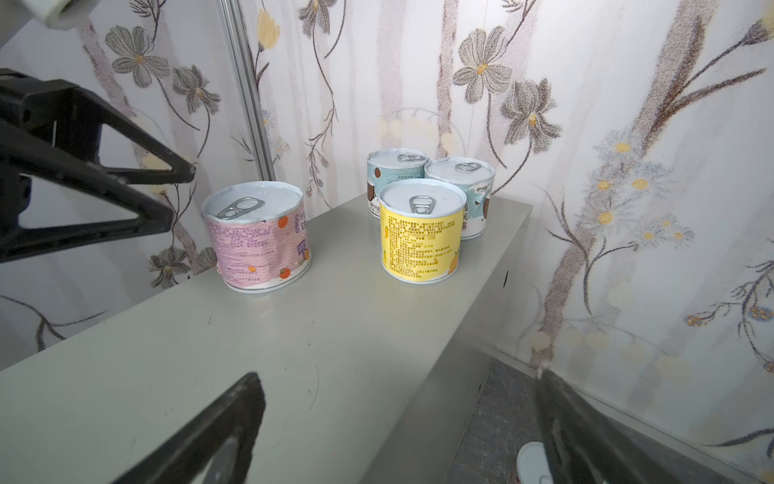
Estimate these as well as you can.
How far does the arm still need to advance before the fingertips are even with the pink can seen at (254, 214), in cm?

13.0

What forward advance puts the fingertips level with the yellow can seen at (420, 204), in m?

0.149

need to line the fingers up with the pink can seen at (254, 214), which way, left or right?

left

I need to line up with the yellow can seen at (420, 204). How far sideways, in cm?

2.2 right

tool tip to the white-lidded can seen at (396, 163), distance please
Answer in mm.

254

